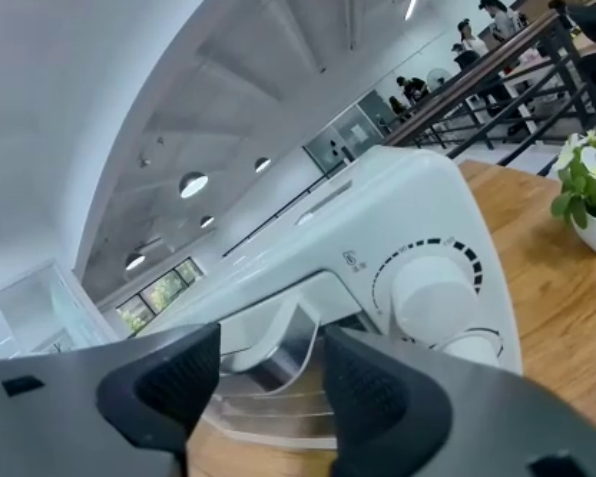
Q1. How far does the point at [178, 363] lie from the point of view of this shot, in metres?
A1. Maybe 0.062 metres.

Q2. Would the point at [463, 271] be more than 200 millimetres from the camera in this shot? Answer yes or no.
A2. No

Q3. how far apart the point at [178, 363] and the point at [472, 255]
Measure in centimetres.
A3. Approximately 12.8 centimetres.

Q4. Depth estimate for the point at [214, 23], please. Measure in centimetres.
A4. Estimated at 86.8 centimetres.

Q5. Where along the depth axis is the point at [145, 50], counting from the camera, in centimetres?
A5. Maybe 83.4 centimetres.

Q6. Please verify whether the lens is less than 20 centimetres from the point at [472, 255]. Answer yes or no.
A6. Yes

